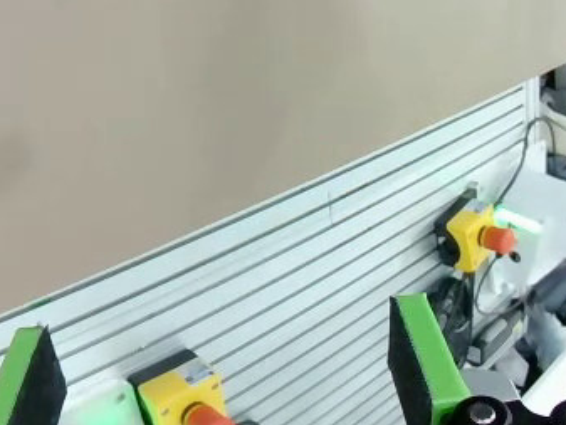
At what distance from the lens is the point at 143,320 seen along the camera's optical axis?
578 mm

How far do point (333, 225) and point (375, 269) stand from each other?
11.6 cm

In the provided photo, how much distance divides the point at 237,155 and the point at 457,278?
61.2 cm

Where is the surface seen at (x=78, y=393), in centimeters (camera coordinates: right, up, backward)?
(-19.3, -17.9, -54.8)

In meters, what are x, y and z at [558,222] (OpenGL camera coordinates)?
(0.426, -0.022, -0.878)

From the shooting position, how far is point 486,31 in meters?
0.602

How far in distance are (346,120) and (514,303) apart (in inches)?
30.70

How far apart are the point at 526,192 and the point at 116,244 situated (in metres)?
0.742

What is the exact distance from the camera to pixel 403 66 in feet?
1.708

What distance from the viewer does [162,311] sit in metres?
0.591

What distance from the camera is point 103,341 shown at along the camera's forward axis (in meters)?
0.553

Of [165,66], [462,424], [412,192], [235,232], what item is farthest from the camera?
[412,192]

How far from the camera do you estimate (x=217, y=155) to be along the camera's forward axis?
1.346 ft

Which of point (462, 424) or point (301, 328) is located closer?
point (462, 424)

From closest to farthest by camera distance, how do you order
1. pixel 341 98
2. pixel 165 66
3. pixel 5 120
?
1. pixel 5 120
2. pixel 165 66
3. pixel 341 98

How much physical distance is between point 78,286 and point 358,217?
36.2cm

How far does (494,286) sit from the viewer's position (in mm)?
996

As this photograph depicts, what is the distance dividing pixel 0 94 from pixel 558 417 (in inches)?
11.96

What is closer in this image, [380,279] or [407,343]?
[407,343]

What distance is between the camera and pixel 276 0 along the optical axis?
1.348 ft

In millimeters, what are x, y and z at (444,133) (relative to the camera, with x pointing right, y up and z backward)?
(227, 107, -829)

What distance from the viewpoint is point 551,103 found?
2.561 m

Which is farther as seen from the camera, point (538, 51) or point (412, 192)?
point (412, 192)
